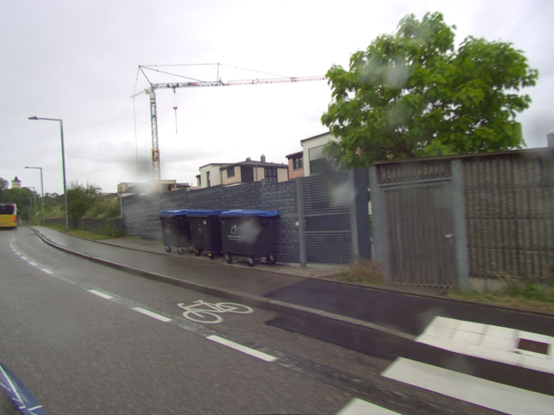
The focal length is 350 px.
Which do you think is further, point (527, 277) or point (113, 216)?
point (113, 216)

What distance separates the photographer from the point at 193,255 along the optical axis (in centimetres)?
991

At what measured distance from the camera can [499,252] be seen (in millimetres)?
5868

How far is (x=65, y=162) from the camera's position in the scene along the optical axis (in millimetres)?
25750

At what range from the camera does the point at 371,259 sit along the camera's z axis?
706cm

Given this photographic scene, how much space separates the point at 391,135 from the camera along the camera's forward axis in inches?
363

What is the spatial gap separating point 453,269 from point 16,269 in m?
11.6

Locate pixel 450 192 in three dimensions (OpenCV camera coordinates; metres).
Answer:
(3.20, -0.26, 6.34)

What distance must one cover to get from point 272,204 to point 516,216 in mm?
5244

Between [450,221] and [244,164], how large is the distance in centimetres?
4123

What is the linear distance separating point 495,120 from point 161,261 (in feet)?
34.2

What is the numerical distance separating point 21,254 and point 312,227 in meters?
13.2

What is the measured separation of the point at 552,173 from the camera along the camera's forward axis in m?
5.47

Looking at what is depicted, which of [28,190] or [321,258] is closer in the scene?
[321,258]

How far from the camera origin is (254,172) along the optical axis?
4315 centimetres

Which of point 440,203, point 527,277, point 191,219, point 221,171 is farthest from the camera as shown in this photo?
point 221,171

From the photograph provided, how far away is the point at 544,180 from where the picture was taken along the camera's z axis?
5.52 meters

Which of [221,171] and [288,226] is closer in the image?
[288,226]

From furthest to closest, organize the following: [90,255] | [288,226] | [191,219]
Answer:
[90,255] > [191,219] > [288,226]

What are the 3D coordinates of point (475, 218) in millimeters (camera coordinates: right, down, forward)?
(3519, 187, 6079)

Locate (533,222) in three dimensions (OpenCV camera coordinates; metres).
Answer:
(4.20, 0.24, 5.61)

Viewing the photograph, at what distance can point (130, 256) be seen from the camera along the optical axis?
1174cm

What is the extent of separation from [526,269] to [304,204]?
4540 millimetres
